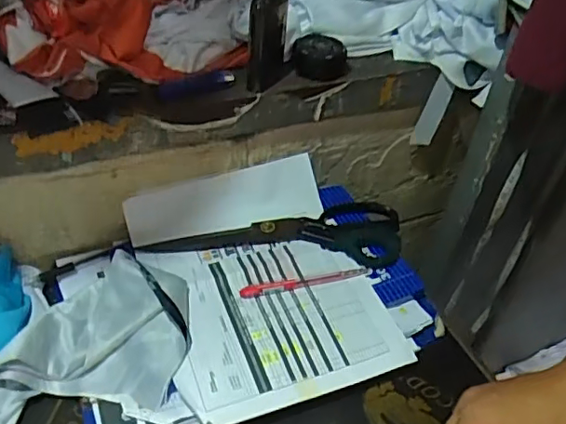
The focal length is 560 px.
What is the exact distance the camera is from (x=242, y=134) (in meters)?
0.597

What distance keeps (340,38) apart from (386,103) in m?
0.093

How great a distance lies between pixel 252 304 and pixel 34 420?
213mm

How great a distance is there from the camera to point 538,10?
0.520 meters

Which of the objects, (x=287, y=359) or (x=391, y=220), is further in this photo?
(x=391, y=220)

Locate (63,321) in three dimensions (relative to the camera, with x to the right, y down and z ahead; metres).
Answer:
(-0.202, 0.101, 0.520)

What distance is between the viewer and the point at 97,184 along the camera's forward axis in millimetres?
571

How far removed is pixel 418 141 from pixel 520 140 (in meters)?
0.121

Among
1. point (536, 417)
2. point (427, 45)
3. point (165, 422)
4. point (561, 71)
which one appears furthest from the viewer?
point (427, 45)

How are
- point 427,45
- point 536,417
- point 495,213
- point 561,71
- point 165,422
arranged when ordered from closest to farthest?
1. point 536,417
2. point 165,422
3. point 561,71
4. point 427,45
5. point 495,213

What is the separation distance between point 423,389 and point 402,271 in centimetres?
12.6

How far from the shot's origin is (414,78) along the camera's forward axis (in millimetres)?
642

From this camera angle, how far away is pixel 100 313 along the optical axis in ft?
1.713

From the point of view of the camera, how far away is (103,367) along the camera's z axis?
503 mm

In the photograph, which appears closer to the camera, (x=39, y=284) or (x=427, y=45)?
(x=39, y=284)

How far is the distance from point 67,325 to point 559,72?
51.3cm

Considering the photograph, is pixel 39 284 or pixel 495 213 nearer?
pixel 39 284

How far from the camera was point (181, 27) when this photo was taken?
562 mm

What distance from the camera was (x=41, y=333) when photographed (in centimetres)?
50.1

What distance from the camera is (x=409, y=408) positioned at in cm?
51.1

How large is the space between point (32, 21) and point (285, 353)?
0.370 m

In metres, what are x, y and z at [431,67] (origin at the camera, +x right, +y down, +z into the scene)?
(0.169, -0.165, 0.642)

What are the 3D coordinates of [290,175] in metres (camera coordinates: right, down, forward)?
(0.009, -0.044, 0.669)
